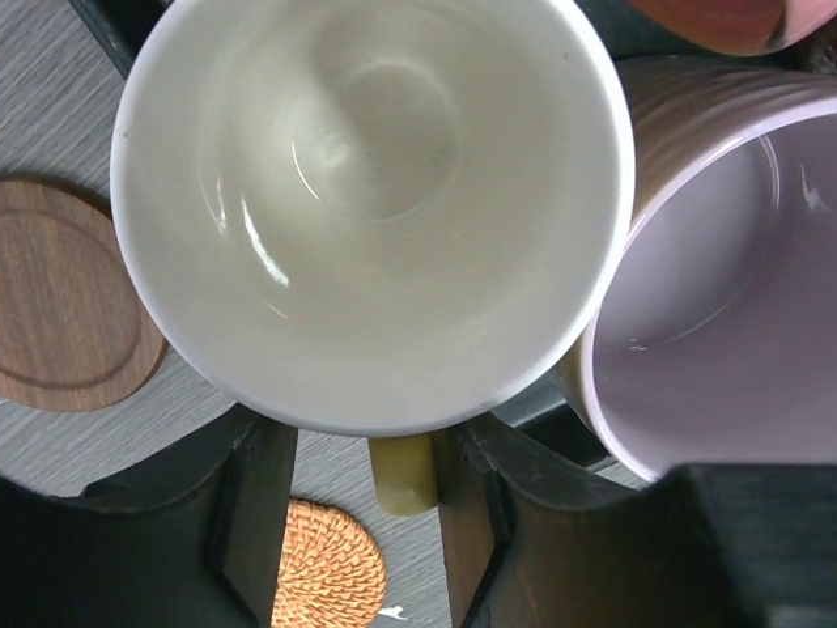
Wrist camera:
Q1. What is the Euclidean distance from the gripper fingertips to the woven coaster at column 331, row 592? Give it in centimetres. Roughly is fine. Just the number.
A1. 16

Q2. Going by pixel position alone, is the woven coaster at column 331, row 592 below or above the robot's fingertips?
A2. below

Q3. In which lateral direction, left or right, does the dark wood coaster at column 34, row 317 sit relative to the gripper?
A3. left

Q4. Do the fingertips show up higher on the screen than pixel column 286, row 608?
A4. yes

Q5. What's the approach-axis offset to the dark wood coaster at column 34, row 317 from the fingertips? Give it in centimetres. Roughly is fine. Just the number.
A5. 5

